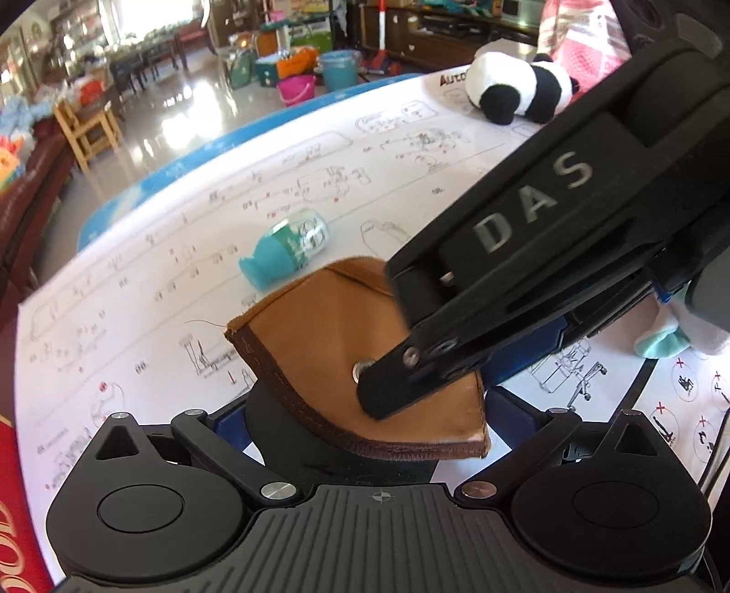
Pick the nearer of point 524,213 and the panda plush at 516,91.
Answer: point 524,213
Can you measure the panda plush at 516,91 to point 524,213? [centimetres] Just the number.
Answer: 36.4
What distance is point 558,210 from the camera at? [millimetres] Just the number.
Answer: 55
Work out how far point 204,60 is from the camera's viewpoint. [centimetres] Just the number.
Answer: 295.2
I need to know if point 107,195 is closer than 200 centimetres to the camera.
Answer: yes
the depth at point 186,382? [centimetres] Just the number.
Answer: 16.3
